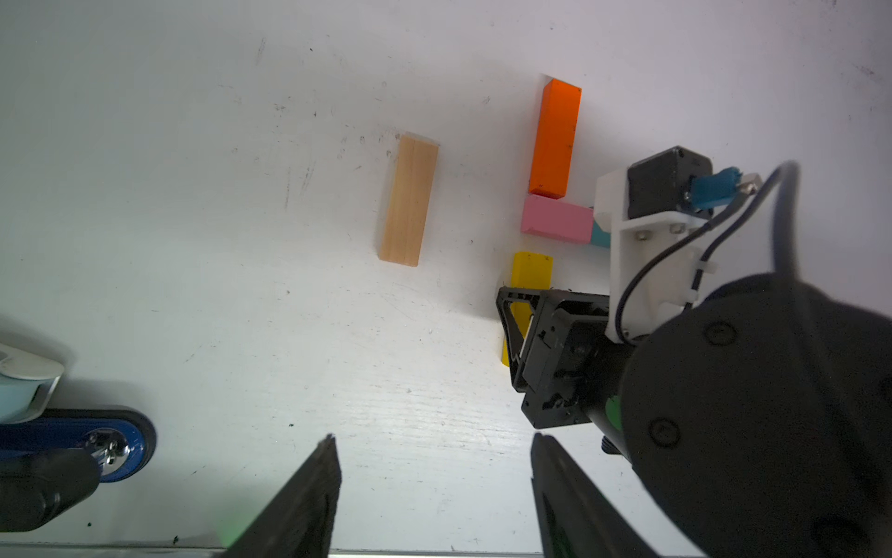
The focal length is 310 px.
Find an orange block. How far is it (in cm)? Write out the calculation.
Pixel: (559, 113)
Endpoints: (546, 196), (563, 82)
Size in pixels = √((563 - 546)² + (196 - 82)²) = 115 px
Physical size ≈ 9.1 cm
Depth = focal length × physical size / size in pixels = 310 × 9.1 / 115 = 24.5 cm
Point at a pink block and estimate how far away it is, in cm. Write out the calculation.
Pixel: (555, 219)
Endpoints: (523, 212), (592, 226)
Size in pixels = √((592 - 523)² + (226 - 212)²) = 70 px
Physical size ≈ 6.2 cm
Depth = focal length × physical size / size in pixels = 310 × 6.2 / 70 = 27.5 cm
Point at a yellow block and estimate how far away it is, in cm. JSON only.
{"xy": [531, 270], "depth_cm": 25.4}
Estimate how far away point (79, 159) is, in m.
0.198
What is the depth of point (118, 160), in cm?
20.2
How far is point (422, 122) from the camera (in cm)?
24.6
